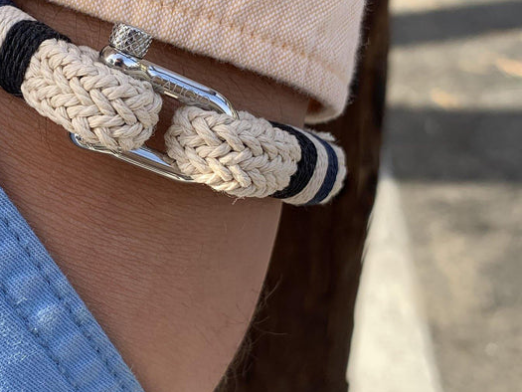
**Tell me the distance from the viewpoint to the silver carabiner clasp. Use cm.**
20

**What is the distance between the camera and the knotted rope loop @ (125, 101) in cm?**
19

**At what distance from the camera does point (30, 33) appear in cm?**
20

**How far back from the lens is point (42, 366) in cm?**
19

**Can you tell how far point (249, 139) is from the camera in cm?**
20

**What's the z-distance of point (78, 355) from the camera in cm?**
19

